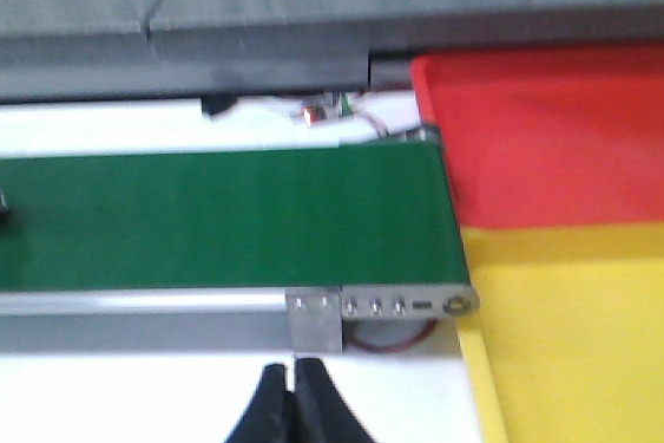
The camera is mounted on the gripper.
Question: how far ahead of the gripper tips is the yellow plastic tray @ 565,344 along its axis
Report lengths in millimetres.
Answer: Around 239 mm forward.

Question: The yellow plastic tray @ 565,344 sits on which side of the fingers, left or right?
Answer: right

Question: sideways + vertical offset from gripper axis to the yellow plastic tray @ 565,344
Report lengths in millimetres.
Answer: The gripper should go 177 mm right and 122 mm down.

